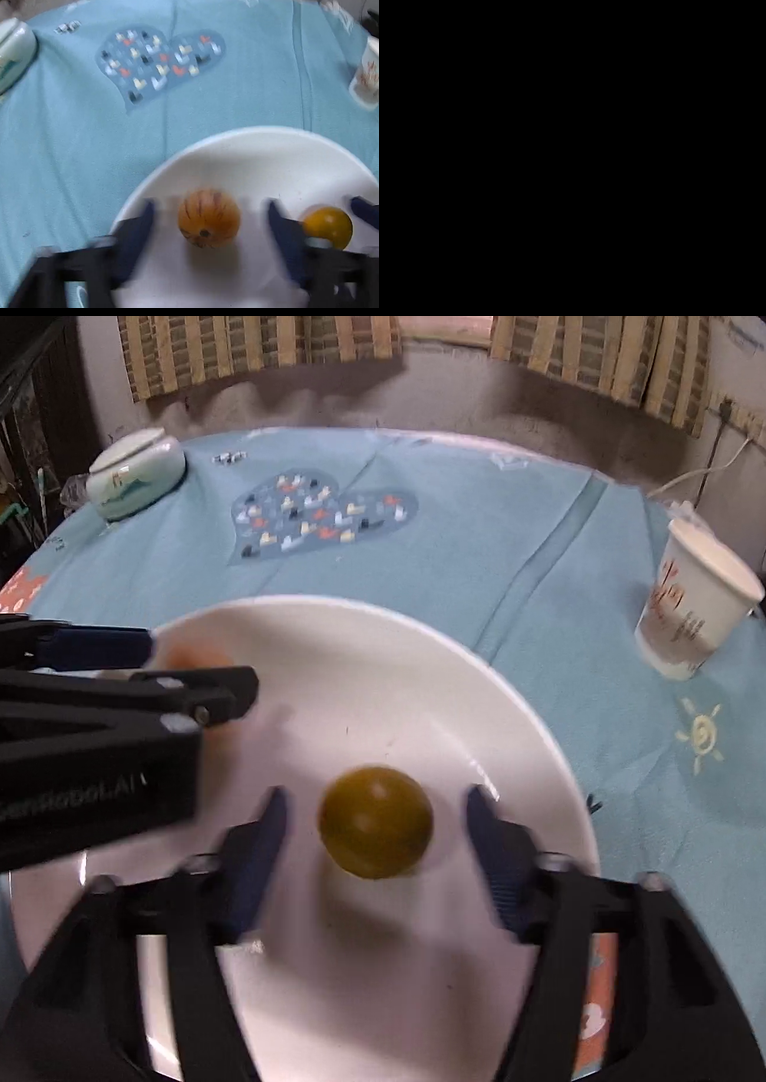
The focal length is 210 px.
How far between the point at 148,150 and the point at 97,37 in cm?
20.5

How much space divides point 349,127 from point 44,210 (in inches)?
13.27

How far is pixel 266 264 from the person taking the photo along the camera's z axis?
0.138 m

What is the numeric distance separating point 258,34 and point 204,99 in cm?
14.7

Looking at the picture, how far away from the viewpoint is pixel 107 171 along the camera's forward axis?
175 millimetres

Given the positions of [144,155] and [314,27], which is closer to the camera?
[144,155]

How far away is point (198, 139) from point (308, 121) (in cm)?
11.8

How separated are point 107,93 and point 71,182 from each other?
3.97 inches

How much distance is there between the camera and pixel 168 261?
0.138 m

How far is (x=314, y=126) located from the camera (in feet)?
0.622

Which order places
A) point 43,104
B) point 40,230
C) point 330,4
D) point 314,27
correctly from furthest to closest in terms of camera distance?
point 330,4 → point 314,27 → point 43,104 → point 40,230

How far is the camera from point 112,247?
0.245ft

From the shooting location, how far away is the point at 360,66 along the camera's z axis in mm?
183

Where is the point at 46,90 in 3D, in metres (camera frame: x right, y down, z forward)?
(-0.186, -0.078, 0.215)

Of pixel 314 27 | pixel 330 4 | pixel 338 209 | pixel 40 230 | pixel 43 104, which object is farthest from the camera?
pixel 330 4

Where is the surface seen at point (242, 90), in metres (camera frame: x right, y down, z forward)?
(0.056, -0.068, 0.212)

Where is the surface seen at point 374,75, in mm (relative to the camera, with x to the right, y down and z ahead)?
(217, -93, 161)

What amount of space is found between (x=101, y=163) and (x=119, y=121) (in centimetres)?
4.6

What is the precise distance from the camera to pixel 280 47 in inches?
9.62

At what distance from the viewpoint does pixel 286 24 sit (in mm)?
269

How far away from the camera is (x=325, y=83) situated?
0.720ft

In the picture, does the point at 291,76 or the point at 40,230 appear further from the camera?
the point at 291,76

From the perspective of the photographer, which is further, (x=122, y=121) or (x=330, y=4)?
(x=330, y=4)
